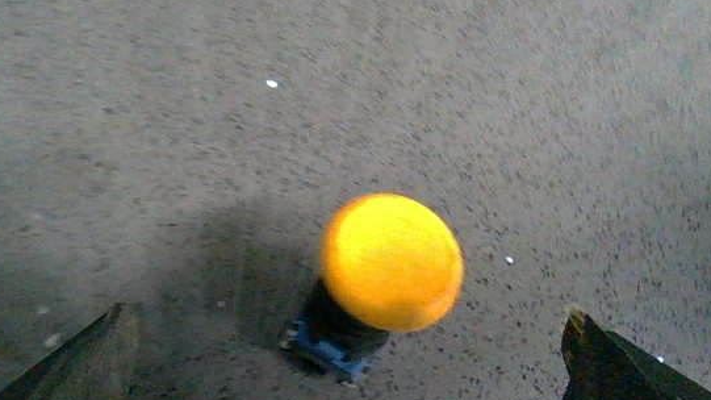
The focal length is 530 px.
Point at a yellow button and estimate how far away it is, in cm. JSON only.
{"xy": [393, 269], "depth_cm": 12.9}
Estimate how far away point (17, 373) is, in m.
0.174
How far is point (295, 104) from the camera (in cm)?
26.1
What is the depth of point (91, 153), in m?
0.226
